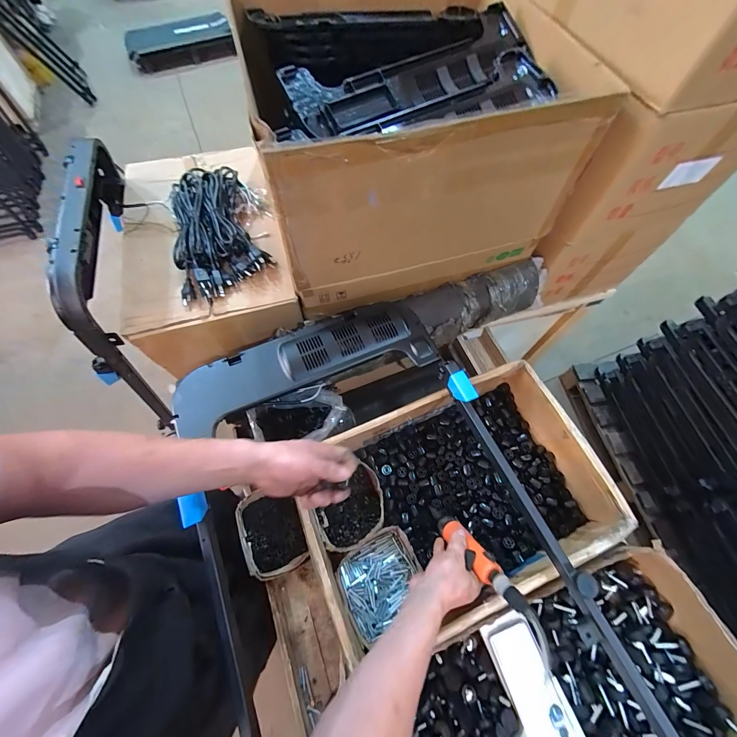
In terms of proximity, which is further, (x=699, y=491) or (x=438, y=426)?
(x=699, y=491)

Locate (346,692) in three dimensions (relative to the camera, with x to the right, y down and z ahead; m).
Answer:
(-0.025, 0.365, 0.369)

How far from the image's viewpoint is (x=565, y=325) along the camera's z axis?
116.2 cm

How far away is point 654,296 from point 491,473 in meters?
1.665

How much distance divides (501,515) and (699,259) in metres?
1.710

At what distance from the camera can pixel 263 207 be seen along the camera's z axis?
2.542 feet

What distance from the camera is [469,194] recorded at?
1.822ft

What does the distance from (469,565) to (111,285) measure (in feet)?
6.619

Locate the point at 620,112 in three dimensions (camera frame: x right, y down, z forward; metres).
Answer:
(0.387, -0.393, 0.504)

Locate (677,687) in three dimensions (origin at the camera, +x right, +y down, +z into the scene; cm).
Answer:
(52.7, 54.4, 56.0)

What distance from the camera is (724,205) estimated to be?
1361 millimetres

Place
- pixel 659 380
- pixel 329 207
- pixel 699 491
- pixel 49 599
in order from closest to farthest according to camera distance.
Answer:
pixel 49 599 < pixel 329 207 < pixel 699 491 < pixel 659 380

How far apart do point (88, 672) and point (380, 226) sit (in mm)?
613

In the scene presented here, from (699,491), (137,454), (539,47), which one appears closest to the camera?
(137,454)

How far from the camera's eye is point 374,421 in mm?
618

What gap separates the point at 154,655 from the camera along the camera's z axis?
31.9 centimetres

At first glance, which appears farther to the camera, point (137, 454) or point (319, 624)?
point (319, 624)

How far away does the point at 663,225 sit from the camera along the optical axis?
2.507 ft

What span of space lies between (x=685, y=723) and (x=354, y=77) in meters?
1.226

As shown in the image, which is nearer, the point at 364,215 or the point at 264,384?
the point at 364,215

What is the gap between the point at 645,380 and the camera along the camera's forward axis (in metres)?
1.220

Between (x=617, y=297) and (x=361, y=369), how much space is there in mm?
1813

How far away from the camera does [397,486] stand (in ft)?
2.282
